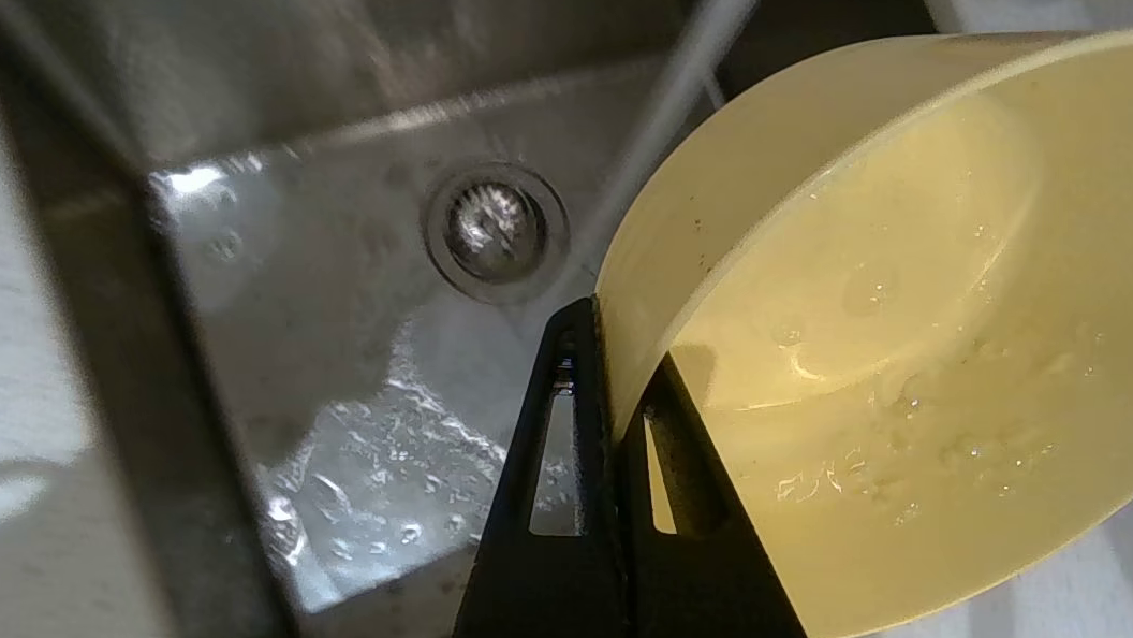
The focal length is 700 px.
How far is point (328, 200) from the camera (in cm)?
53.3
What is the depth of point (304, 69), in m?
0.447
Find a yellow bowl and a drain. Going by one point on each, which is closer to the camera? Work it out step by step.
Yellow bowl: pixel (910, 271), depth ≈ 16.9 cm
Drain: pixel (496, 231), depth ≈ 55.9 cm
Compare the depths: 16.9 < 55.9
Closer: yellow bowl
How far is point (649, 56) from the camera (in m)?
0.597
